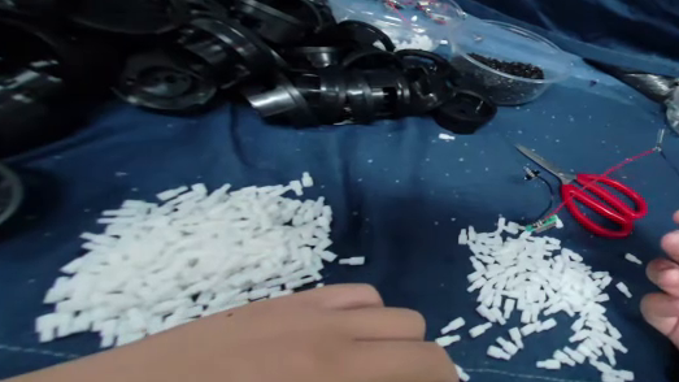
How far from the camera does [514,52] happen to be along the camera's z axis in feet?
1.561

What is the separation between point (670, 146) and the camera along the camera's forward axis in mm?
396

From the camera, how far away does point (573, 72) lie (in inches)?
18.16

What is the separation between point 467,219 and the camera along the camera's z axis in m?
0.302

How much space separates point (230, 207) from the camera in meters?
0.293

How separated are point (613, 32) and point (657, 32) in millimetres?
55

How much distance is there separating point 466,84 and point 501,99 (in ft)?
0.134

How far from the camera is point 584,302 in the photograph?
10.14 inches

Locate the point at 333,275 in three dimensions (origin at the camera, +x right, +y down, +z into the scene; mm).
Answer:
(0, 63, 274)

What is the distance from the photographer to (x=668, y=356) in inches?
9.29

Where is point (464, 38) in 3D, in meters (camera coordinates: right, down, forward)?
(0.134, -0.248, 0.472)

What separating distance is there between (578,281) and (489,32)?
423 millimetres

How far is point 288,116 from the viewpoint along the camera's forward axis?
1.044 feet

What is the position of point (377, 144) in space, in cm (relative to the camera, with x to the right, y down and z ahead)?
(2.6, -4.7, 34.3)

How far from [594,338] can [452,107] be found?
0.258 m

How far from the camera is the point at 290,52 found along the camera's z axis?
1.135 ft
